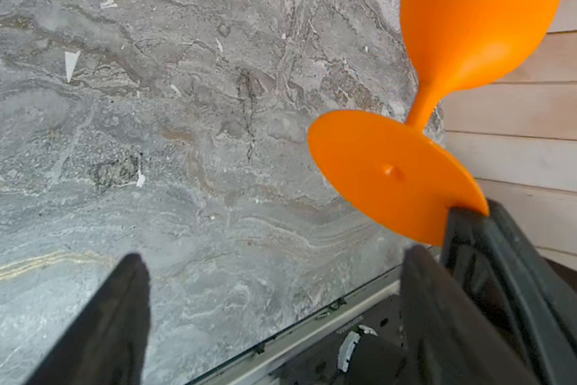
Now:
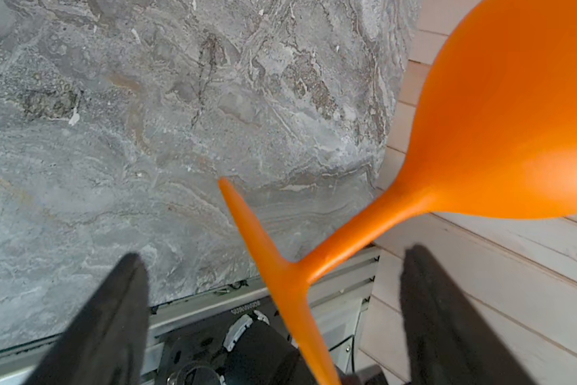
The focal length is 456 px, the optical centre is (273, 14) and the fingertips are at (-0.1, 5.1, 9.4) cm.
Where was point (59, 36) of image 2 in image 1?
[109, 110]
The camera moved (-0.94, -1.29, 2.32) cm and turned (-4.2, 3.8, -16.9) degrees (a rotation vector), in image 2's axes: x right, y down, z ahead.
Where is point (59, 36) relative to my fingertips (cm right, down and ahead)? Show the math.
Same point in image 1: (109, 110)
Lens distortion: small, but non-square pixels can throw off triangulation
Depth by eye ≈ 28.8 cm
Right of the camera = (x - centre x) · depth / focal length = (59 - 273) · 28.8 / 456 = -13.5 cm
Down from the camera = (y - centre y) · depth / focal length = (36 - 14) · 28.8 / 456 = 1.4 cm
From the fingertips = (right, down, depth) - fingertips = (-13.5, 1.4, 28.8) - (-0.1, 5.1, 9.4) = (-13.4, -3.7, 19.4) cm
Is that point where the fingertips would close? no
